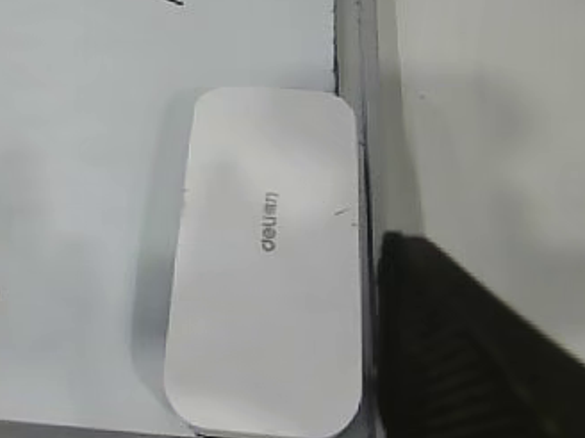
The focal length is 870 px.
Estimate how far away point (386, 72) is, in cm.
33.7
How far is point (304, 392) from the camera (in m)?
0.23
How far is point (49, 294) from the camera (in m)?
0.28
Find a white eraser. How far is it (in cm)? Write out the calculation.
Pixel: (264, 321)
Edges: (175, 261), (361, 270)
Size in pixels = √((361 - 175)² + (270 - 261)²) = 186 px
True size ≈ 5.3 cm
Distance = focal length × true size / size in pixels = 870 × 5.3 / 186 = 24.8 cm
